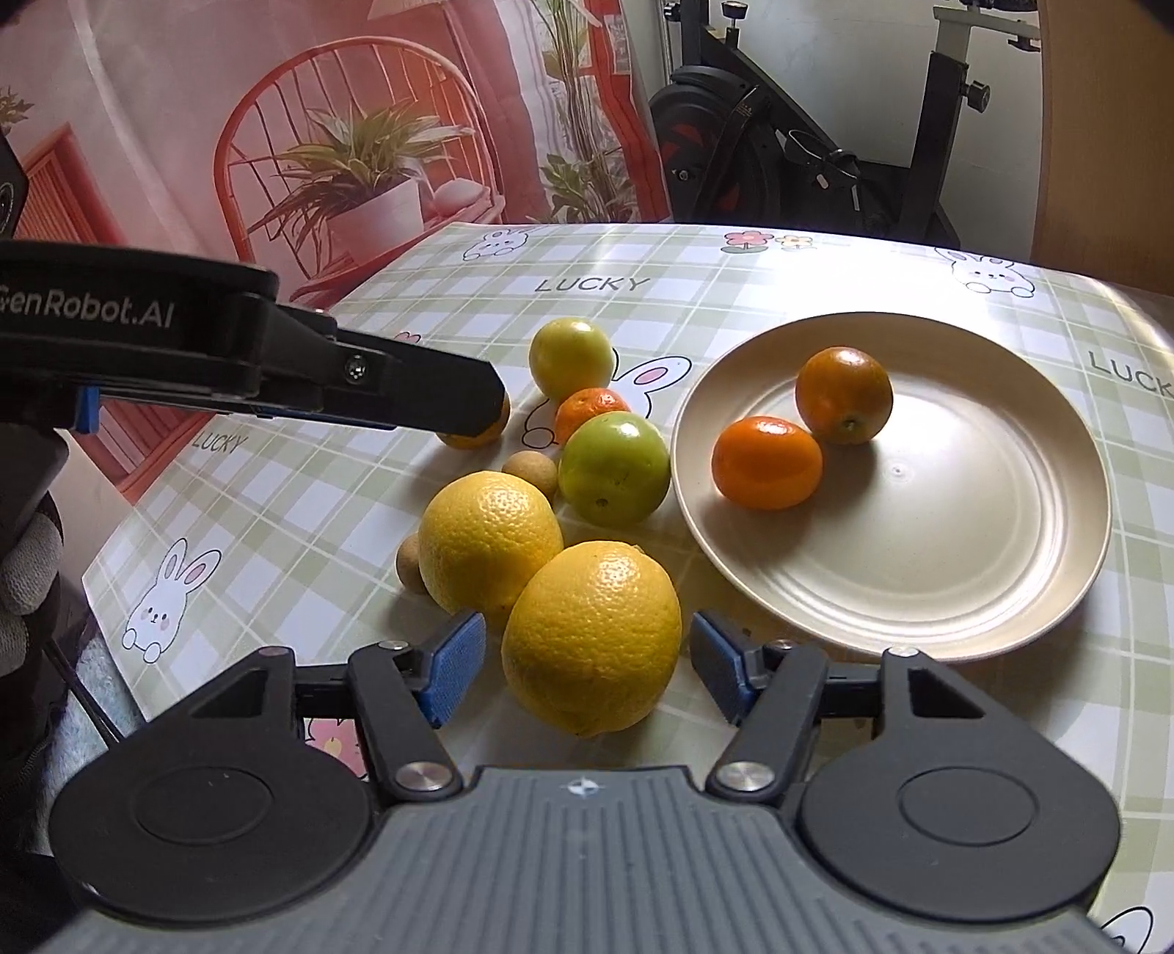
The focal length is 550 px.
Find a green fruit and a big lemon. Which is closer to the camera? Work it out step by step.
Green fruit: pixel (613, 468), depth ~ 20.7 cm
Big lemon: pixel (593, 630), depth ~ 14.6 cm
Compare the depths: 14.6 < 20.7
Closer: big lemon
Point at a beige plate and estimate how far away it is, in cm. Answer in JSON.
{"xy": [955, 534], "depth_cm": 17.8}
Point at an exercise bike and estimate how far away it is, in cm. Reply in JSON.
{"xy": [743, 157], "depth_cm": 97.2}
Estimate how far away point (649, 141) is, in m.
1.024
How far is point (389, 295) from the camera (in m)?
0.494
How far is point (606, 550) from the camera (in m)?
0.166
